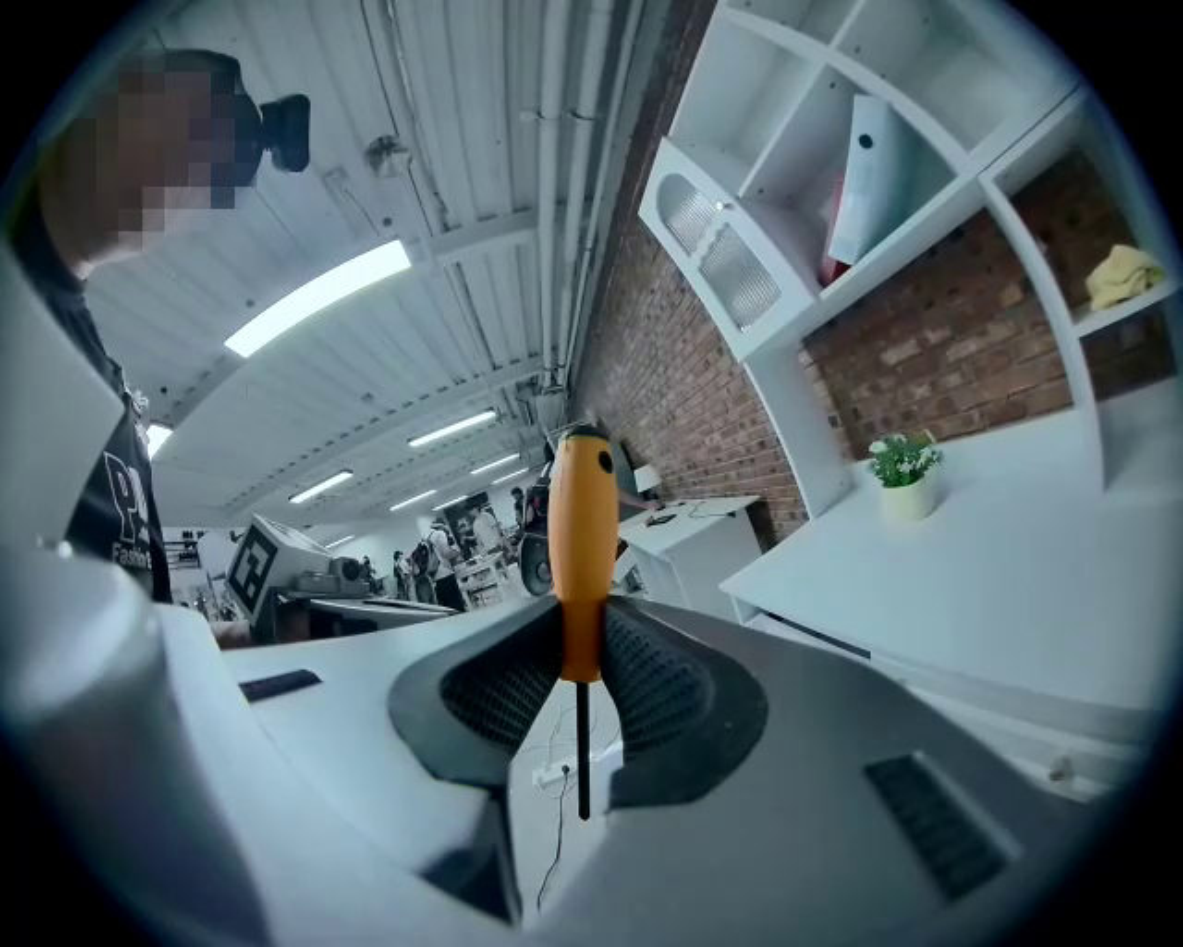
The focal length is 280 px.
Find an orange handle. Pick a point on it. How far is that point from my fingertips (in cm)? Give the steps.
Where the fingertips would meet: pixel (566, 596), depth ≈ 10.7 cm
Orange handle: pixel (581, 515), depth ≈ 10.3 cm
Ahead = object depth - fingertip depth = 10.3 - 10.7 = -0.4 cm
Right of the fingertips ≈ 0.6 cm
Down from the fingertips ≈ -3.5 cm
Distance = √(ahead² + right² + down²) = √((-0.4)² + 0.6² + (-3.5)²) = 3.6 cm
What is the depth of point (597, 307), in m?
2.15
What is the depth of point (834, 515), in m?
0.62
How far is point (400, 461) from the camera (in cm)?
392.5
